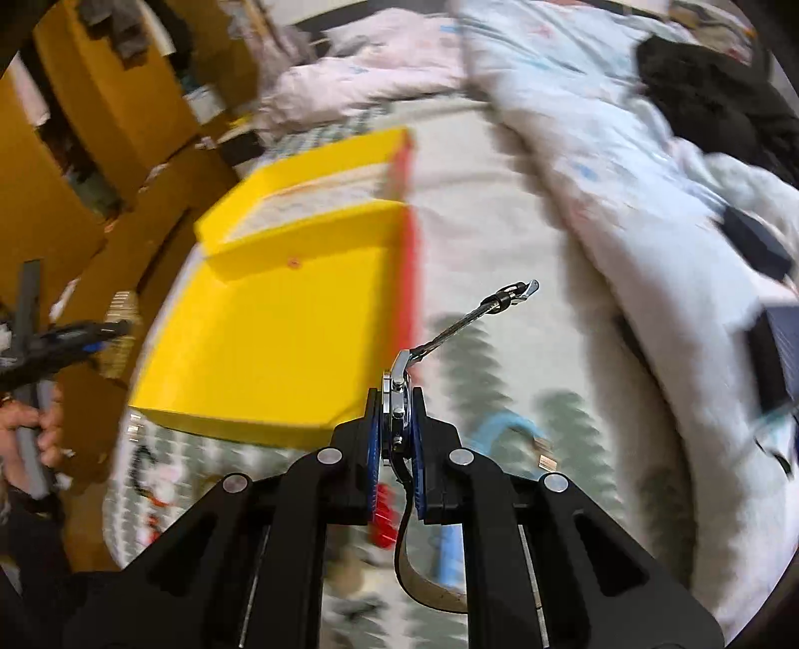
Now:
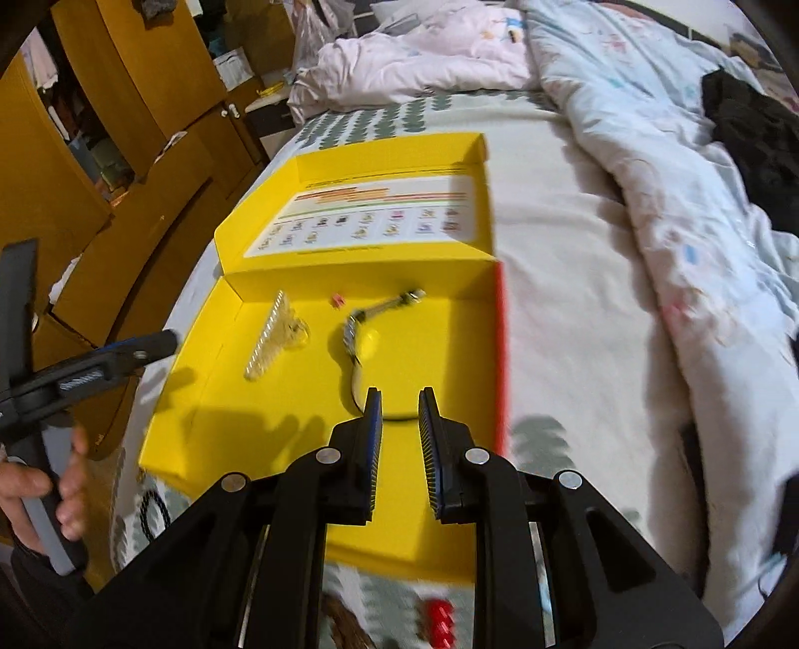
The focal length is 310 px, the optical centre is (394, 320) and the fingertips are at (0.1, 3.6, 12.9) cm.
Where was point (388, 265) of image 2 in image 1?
[326, 225]
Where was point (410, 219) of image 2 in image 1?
[347, 194]
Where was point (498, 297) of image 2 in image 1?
[406, 227]
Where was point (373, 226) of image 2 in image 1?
[319, 205]
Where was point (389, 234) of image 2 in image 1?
[330, 206]
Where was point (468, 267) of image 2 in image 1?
[386, 216]
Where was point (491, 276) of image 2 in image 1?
[405, 219]
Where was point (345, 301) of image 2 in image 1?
[299, 264]
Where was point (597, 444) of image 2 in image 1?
[516, 332]
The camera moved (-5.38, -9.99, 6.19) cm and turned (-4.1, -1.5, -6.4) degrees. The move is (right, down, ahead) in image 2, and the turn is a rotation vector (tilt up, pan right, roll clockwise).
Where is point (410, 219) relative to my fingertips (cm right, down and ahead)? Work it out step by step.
In image 1: (347, 194)
Lens distortion: too large to triangulate
Depth ≈ 33.8 cm
Right of the camera ≈ 1.8 cm
Down from the camera ≈ -11.4 cm
From the fingertips = (right, down, depth) - fingertips = (1.8, -11.4, 33.8) - (0.1, 3.6, 12.9) = (1.7, -15.0, 20.9) cm
Between the fingers? no
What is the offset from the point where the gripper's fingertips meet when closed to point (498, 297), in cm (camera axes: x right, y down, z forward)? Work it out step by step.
In image 1: (406, 227)
Lens distortion: small
Corrected for the turn = (406, 227) rotated by (4.1, 1.5, 6.4) degrees = (426, 205)
Disparity in y = 205 - 297 = -92 px
Pixels from centre = 205 - 320 = -115 px
Depth = (focal length · move down - pixels from centre · move ahead) / disparity = (310 · (-9.99) - (-115) · 6.19) / (-92) = (-3096.9 - (-711.85)) / (-92) = -2385.05 / (-92) = 25.9 cm
Right of the camera ≈ 9.1 cm
Down from the camera ≈ -2.0 cm
From the fingertips = (right, down, depth) - fingertips = (9.1, -2.0, 25.9) - (0.1, 3.6, 12.9) = (9.0, -5.6, 13.0) cm
Between the fingers? no
